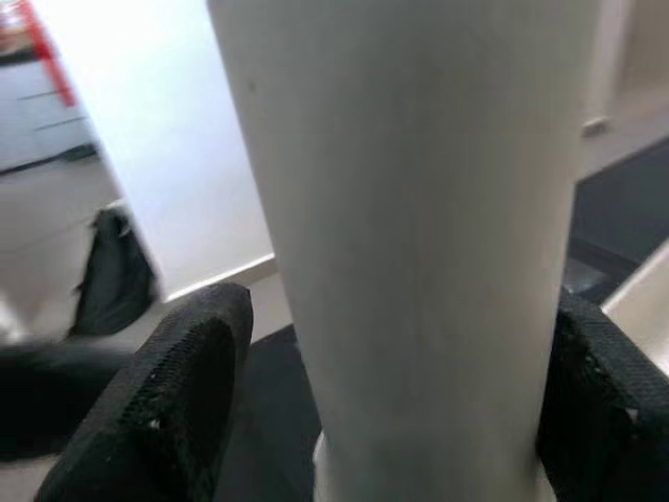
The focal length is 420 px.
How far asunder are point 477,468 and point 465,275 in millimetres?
33

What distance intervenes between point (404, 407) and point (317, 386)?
0.55 inches

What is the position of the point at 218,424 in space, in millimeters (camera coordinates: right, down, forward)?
(-20, 31, 73)

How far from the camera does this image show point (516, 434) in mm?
64

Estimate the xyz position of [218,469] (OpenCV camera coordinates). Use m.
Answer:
(-0.019, 0.037, 0.071)

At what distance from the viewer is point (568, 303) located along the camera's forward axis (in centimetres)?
7.3

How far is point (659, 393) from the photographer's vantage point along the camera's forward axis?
57 millimetres

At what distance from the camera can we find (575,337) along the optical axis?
0.220 ft

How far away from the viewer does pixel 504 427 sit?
6.2 centimetres

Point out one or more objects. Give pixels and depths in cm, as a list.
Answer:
- leg (418, 231): 4.8 cm

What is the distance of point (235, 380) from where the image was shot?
0.083 meters

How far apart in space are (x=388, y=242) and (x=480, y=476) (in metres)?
0.042

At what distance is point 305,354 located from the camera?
2.48 inches

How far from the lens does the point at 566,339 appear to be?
0.223 feet

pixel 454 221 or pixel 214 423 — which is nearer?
pixel 454 221
